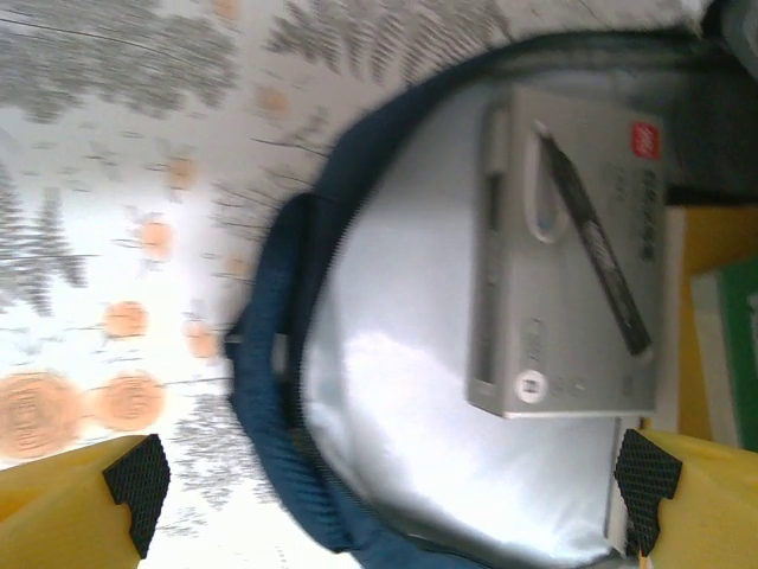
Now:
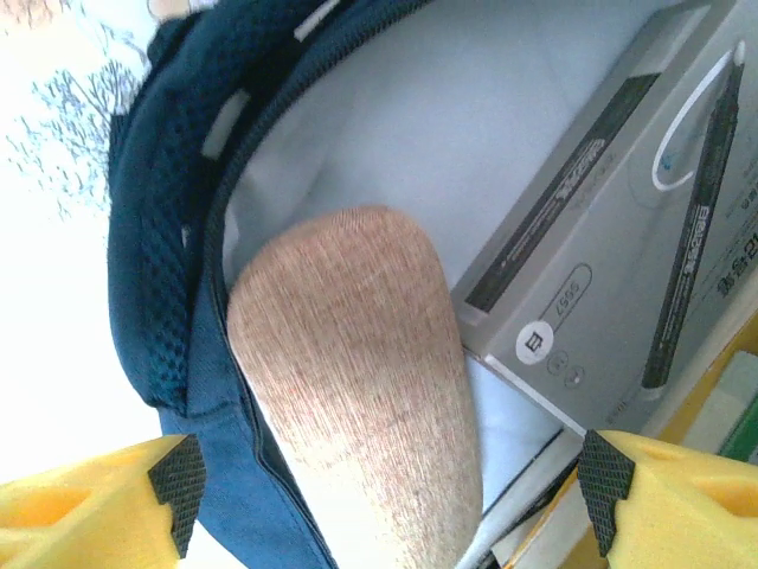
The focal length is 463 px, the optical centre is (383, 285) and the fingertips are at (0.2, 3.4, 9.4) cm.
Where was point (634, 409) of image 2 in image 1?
[640, 373]
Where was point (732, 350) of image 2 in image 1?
[686, 281]
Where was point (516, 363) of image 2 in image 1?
[530, 405]
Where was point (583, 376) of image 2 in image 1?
[582, 381]
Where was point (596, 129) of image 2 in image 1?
[490, 221]
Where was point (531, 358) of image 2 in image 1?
[537, 397]
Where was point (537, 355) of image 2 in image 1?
[539, 392]
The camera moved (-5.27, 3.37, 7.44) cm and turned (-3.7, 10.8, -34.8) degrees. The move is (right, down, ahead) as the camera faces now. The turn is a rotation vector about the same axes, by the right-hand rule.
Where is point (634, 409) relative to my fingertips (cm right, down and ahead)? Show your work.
Same point in image 1: (640, 373)
Lens distortion: small
Corrected for the turn = (640, 373) rotated by (3.7, -10.8, 34.8) degrees = (460, 434)
Disparity in x = 460 - 634 = -174 px
Pixels from centre = 460 - 383 = 77 px
Depth = (focal length · move right - pixels from centre · move ahead) / disparity = (463 · (-5.27) - 77 · 7.44) / (-174) = (-2440.01 - 572.88) / (-174) = -3012.89 / (-174) = 17.3 cm
Right of the camera = (x - centre x) · depth / focal length = (634 - 383) · 17.3 / 463 = 9.4 cm
Down from the camera = (y - centre y) · depth / focal length = (409 - 285) · 17.3 / 463 = 4.6 cm
From the fingertips = (right, down, depth) - fingertips = (9.4, 4.6, 17.3) - (0.2, 3.4, 9.4) = (9.2, 1.2, 7.9) cm
Between the fingers? no
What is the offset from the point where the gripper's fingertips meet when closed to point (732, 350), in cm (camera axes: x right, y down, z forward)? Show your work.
Same point in image 1: (686, 281)
Lens distortion: small
Corrected for the turn = (686, 281) rotated by (3.7, -10.8, 34.8) degrees = (539, 387)
Disparity in x = 539 - 732 = -193 px
Pixels from centre = 539 - 383 = 156 px
Depth = (focal length · move right - pixels from centre · move ahead) / disparity = (463 · (-5.27) - 156 · 7.44) / (-193) = (-2440.01 - 1160.64) / (-193) = -3600.65 / (-193) = 18.7 cm
Right of the camera ≈ 14.3 cm
Down from the camera ≈ 2.7 cm
From the fingertips = (right, down, depth) - fingertips = (14.3, 2.7, 18.7) - (0.2, 3.4, 9.4) = (14.1, -0.7, 9.3) cm
Between the fingers? no
